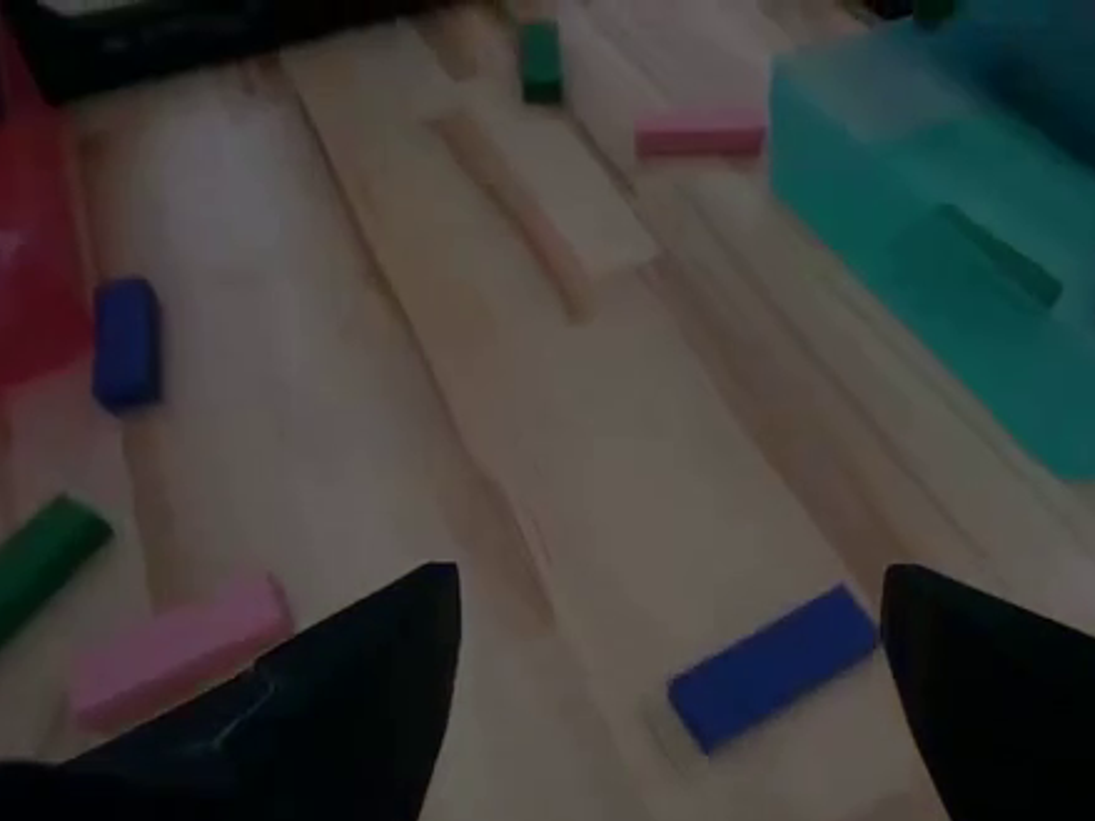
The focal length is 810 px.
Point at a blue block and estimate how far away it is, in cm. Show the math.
Pixel: (776, 667)
Endpoints: (683, 720), (866, 613)
Apparent size = sqrt((866 - 683)^2 + (720 - 613)^2) = 212 px
Actual size: about 7.7 cm
Distance = focal length * actual size / apparent size = 810 * 7.7 / 212 = 29.4 cm
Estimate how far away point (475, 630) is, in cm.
30.5
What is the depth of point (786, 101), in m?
0.41
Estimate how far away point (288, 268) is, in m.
0.43
